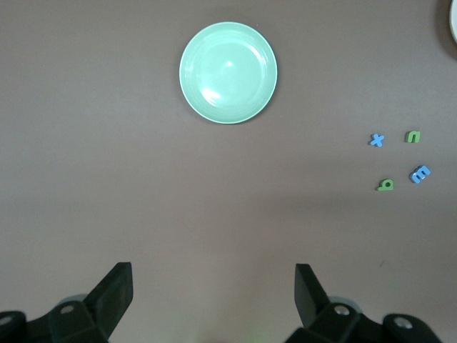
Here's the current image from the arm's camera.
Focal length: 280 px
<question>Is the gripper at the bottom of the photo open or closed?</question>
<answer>The gripper is open.</answer>
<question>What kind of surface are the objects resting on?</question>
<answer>A plain, smooth greyish-beige surface</answer>
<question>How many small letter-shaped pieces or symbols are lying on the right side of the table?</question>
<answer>There are four small pieces.</answer>
<question>Planning a pinch grasp on the green plate seen at <228, 72>: how wide is it, in metres? Just the number.</question>
<answer>0.201</answer>
